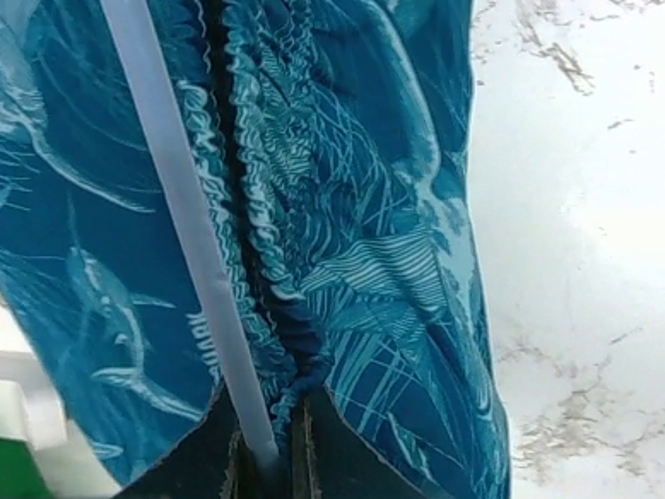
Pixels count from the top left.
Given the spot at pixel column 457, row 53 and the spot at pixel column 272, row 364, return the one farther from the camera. spot at pixel column 457, row 53
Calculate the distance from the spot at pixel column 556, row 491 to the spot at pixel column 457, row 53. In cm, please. 16
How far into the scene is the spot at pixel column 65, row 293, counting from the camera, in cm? 23
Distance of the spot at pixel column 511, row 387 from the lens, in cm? 24
